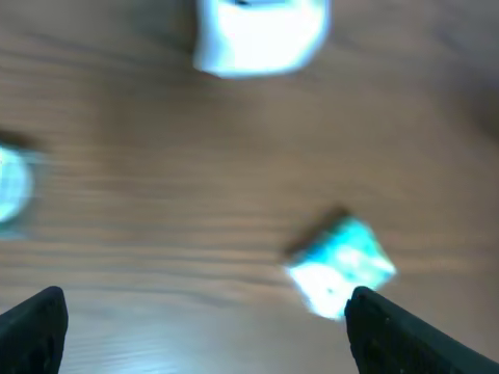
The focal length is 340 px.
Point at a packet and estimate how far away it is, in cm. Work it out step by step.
Location: (342, 267)
Edges: (301, 292), (373, 235)
Size in the image = sqrt((373 - 301)^2 + (292 - 235)^2) = 92 px
Physical size ≈ 8.7 cm
Depth = focal length * physical size / size in the image = 340 * 8.7 / 92 = 32.2 cm
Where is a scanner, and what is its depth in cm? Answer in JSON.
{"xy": [259, 36], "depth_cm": 24.7}
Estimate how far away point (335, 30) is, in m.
0.337
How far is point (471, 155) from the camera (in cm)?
36.1
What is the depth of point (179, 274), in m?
0.275
